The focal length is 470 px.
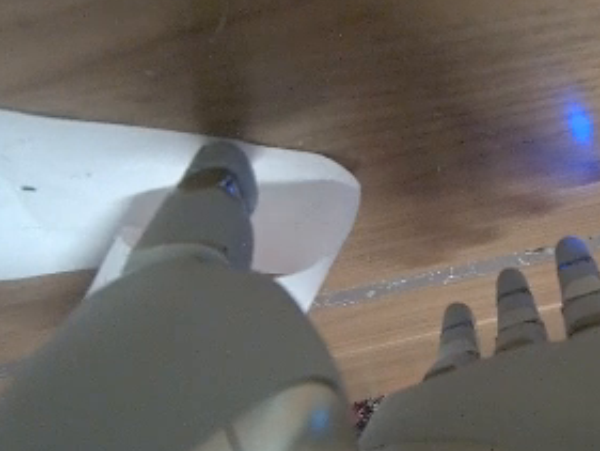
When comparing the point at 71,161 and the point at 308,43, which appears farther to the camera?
the point at 71,161

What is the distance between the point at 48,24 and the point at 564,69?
0.13 meters

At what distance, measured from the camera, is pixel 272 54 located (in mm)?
124

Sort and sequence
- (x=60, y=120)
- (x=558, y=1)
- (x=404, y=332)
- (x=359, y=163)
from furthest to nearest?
(x=404, y=332), (x=359, y=163), (x=60, y=120), (x=558, y=1)

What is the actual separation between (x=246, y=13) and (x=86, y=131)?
0.182ft

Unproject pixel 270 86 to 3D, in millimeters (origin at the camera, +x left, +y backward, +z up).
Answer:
(7, -133, 34)

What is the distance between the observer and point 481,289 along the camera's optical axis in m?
0.27

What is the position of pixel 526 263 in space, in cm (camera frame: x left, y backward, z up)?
(-12.7, -24.6, -2.0)

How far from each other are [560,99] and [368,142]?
0.07 m

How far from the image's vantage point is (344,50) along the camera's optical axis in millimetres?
124

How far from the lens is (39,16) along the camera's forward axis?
0.12m

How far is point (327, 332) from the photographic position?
0.30m

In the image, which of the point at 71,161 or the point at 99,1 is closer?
the point at 99,1

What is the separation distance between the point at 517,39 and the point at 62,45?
11.0 centimetres

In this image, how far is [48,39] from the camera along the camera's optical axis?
0.399ft

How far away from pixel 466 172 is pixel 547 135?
0.03 m

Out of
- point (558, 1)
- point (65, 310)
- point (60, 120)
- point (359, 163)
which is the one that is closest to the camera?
point (558, 1)

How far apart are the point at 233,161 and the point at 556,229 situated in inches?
6.40

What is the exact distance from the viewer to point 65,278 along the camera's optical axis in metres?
0.21

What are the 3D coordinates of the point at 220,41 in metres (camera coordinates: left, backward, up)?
(0.017, -0.122, 0.040)

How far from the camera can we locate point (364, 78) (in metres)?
0.13

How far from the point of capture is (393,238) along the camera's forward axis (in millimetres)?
208

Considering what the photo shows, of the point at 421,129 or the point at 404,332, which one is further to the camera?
the point at 404,332
